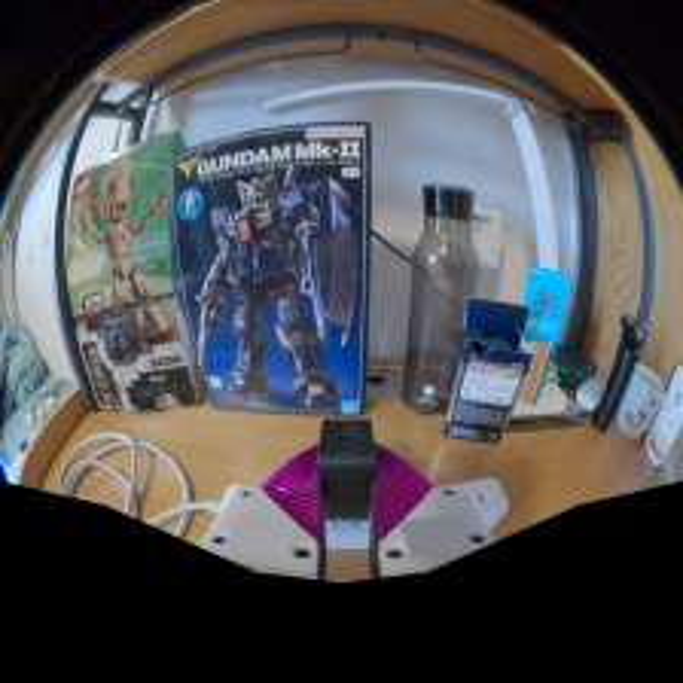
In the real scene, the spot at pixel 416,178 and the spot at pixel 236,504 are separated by 43 cm, point to point.
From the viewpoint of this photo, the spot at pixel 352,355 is 26 cm away.
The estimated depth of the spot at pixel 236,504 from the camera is 8 cm.
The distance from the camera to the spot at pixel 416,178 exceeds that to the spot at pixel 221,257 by 12 cm.
